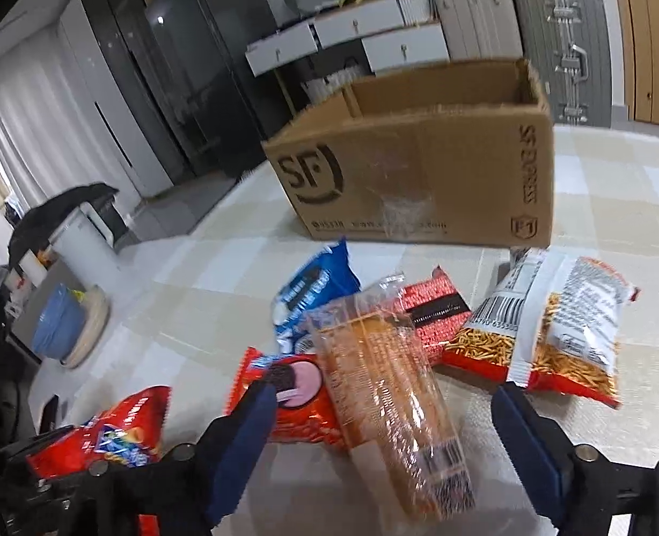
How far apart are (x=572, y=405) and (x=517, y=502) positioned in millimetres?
60

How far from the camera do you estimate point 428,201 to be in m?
0.227

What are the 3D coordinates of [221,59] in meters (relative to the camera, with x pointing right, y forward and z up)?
(-0.745, 1.743, 1.346)

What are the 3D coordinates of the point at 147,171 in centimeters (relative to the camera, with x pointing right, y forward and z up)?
(-196.1, 302.0, 104.7)

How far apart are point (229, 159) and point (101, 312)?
2.000 metres

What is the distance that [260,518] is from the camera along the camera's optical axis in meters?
0.150

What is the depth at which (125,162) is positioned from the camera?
2.998 m

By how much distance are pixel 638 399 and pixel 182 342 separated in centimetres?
36.8

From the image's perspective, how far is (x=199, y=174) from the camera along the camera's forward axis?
2736mm

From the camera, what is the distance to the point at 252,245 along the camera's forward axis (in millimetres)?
373

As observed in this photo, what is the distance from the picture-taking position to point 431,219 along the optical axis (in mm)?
238

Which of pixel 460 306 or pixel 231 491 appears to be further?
pixel 460 306

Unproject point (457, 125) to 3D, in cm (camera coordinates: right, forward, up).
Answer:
(7.3, 17.4, 8.7)

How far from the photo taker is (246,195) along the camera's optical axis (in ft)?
1.639

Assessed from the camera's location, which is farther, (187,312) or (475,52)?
(475,52)

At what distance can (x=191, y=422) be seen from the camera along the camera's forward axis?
225 millimetres

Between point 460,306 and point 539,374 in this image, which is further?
point 460,306

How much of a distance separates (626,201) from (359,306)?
0.269 metres

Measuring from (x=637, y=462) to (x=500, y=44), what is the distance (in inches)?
60.73

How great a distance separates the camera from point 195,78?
6.356 feet

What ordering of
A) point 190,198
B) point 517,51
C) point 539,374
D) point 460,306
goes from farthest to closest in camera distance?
point 190,198 > point 517,51 > point 460,306 > point 539,374

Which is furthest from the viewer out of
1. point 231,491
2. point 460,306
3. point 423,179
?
point 423,179

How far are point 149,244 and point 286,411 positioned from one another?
904 millimetres
